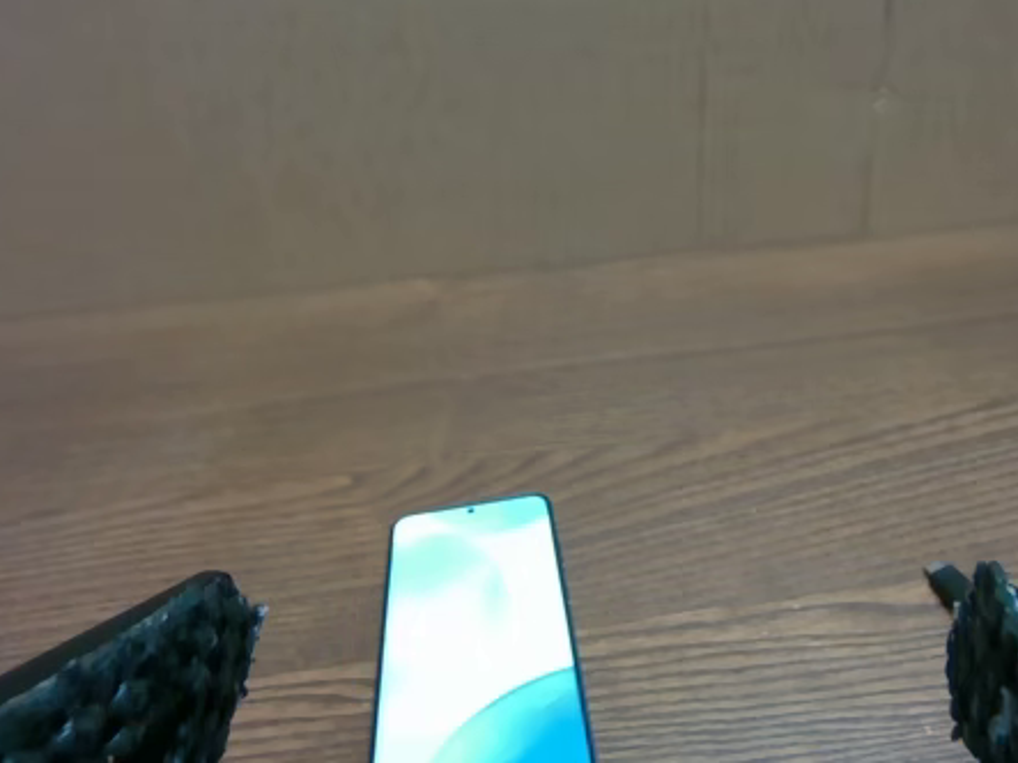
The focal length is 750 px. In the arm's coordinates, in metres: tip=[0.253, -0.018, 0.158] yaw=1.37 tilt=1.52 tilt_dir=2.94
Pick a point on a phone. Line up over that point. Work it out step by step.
Phone: pixel (479, 690)
Spot straight below the gripper: below the image
Error right in the image ≈ -0.052 m
Error up in the image ≈ 0.109 m
Image right, in the arm's axes = (cos(yaw), sin(yaw)) = (cos(1.37), sin(1.37)) = (0.199, 0.980)
Image up, in the arm's axes = (-sin(yaw), cos(yaw)) = (-0.980, 0.199)
Move = error right × image right + error up × image up = -0.052 × (0.199, 0.980) + 0.109 × (-0.980, 0.199) = (-0.117, -0.029) m
Goal = tip + move = (0.253, -0.018) + (-0.117, -0.029) = (0.136, -0.047) m
Distance to move = √((-0.117)² + (-0.029)²) = 0.121 m
Lined up to begin with (within 0.02 m)? 0.121 ≥ 0.02, so no
